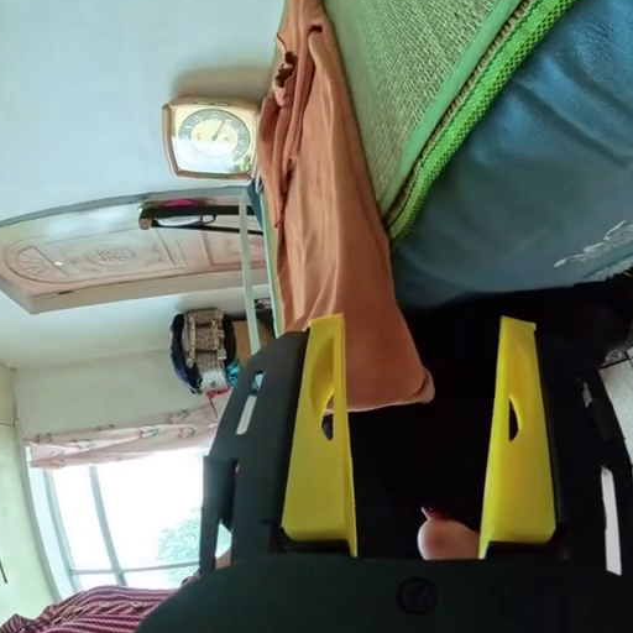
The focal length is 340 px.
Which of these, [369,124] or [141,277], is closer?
[369,124]

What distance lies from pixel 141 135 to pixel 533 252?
4.361ft

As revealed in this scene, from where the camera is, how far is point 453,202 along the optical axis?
0.16m

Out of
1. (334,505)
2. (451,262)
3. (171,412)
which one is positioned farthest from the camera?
(171,412)

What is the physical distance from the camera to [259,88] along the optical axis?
1.00 metres

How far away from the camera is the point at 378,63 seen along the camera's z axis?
0.662ft

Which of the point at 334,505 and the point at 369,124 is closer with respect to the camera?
the point at 334,505

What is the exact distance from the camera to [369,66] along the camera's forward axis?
0.22 metres

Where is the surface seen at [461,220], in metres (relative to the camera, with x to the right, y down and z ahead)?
(0.075, -0.052, 0.168)

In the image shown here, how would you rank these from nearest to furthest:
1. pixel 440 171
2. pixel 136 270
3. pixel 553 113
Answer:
pixel 553 113 < pixel 440 171 < pixel 136 270

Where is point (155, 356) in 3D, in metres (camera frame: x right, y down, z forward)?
(-1.452, 0.332, 2.977)

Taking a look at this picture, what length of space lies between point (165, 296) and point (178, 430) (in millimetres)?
1193

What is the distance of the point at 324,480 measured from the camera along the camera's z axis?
69 millimetres

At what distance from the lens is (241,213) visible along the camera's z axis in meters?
1.32

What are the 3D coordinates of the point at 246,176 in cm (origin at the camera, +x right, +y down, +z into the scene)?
(-28.4, -52.4, 127.2)

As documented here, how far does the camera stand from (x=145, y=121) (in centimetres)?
103.8

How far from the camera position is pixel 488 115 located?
108 millimetres

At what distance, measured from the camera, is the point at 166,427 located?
2.73 meters

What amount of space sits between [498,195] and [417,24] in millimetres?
111

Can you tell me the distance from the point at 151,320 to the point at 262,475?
273.3cm

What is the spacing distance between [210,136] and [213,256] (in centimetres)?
100.8

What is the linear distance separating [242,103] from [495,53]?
3.644 feet
